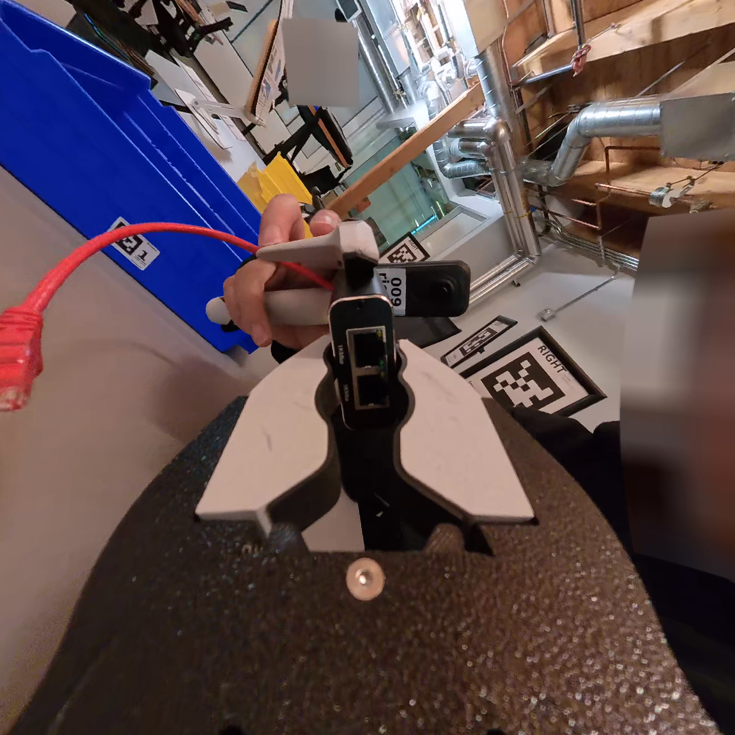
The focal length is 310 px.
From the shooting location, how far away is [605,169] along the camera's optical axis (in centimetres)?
313.5

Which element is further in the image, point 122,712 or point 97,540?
point 97,540

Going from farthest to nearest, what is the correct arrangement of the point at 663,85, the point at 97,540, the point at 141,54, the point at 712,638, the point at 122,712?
the point at 663,85
the point at 141,54
the point at 712,638
the point at 97,540
the point at 122,712

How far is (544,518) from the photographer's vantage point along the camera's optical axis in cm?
6.2

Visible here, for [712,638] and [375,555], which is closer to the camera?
[375,555]

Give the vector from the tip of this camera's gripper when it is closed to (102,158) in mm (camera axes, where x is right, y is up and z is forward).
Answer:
(-218, 161, 111)

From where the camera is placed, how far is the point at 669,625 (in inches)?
10.95

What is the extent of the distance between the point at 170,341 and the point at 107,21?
0.62 metres

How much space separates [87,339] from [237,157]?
1.10m

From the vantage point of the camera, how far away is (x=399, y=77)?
15.337 ft

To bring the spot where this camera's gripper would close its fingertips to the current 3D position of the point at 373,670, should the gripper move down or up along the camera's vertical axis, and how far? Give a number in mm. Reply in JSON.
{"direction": "down", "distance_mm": 50}

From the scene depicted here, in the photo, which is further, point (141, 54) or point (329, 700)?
point (141, 54)

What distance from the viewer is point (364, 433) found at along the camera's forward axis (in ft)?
1.52

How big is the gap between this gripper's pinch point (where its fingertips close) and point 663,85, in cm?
384.4

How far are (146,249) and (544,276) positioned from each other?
14.270 ft

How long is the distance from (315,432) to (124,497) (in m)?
0.20

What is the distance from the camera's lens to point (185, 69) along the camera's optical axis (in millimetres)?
1158

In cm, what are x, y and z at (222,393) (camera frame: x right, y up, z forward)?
(-15.7, -2.8, 33.3)

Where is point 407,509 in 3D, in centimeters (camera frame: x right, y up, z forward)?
(1.0, -3.4, 7.3)

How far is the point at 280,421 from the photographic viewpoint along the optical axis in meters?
0.08

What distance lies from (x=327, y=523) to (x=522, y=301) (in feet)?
13.20

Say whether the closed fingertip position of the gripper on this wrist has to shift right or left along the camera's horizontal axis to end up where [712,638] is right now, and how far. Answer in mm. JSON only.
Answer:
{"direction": "right", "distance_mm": 295}

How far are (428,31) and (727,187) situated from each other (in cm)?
402.5

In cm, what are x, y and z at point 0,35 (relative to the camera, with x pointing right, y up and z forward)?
(-25.1, 22.7, 21.1)

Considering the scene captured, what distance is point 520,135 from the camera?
3.29m

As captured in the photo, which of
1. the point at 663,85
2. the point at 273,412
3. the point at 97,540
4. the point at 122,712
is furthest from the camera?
the point at 663,85

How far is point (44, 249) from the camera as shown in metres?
0.25
